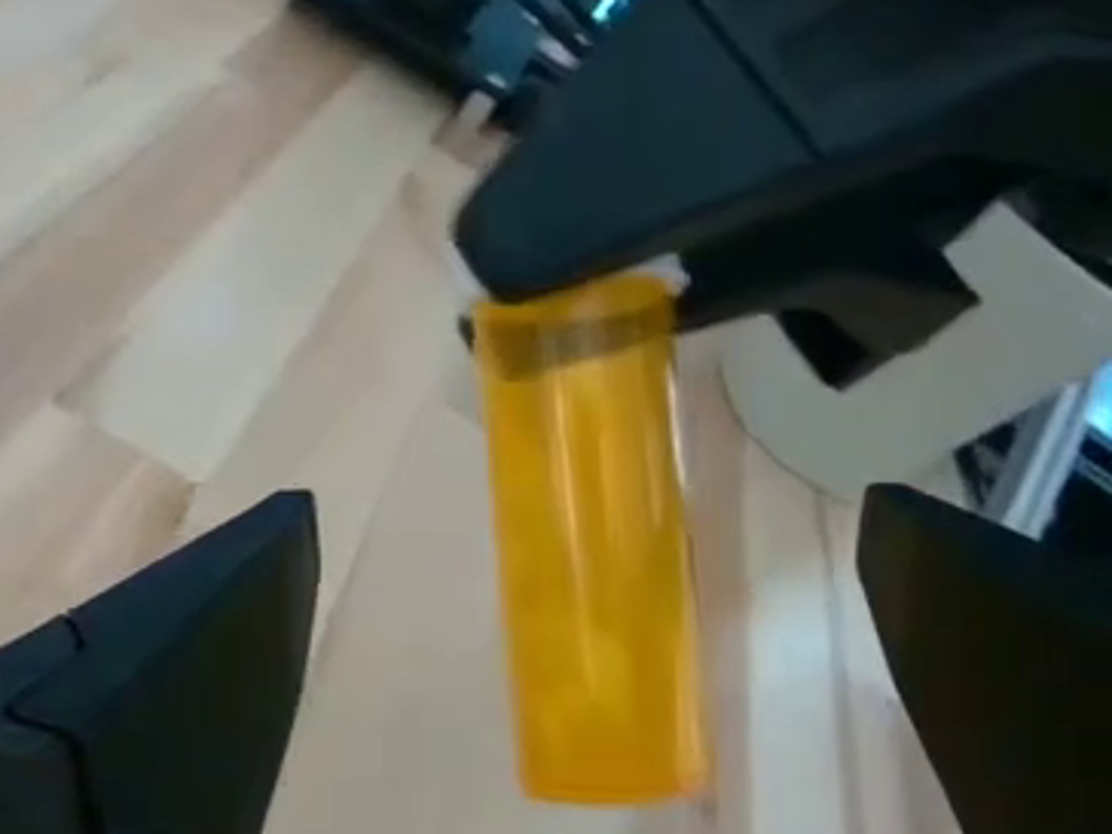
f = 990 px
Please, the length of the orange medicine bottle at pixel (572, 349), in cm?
5.4

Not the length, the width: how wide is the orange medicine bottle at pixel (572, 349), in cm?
2.0

